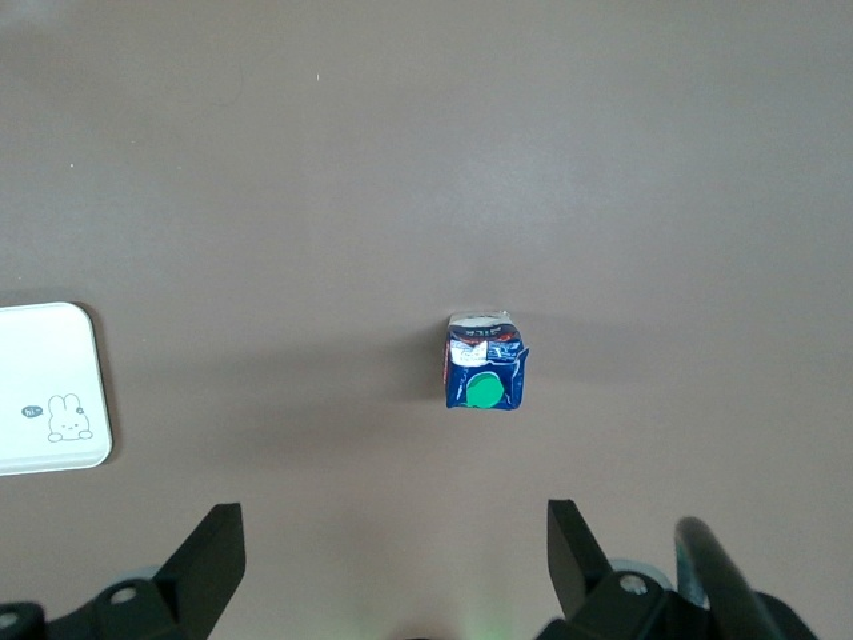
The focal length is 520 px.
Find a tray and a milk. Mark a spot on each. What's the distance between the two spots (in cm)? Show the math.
Tray: at (47, 388), depth ≈ 66.8 cm
Milk: at (483, 364), depth ≈ 45.9 cm
Difference across the image ≈ 55.0 cm
Depth difference = 66.8 − 45.9 = 20.9 cm
Total distance = √(difference across the image² + depth difference²) = √(55.0² + 20.9²) = 58.8 cm
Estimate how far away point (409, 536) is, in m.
0.695
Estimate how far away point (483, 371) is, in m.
0.460
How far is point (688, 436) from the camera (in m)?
0.671
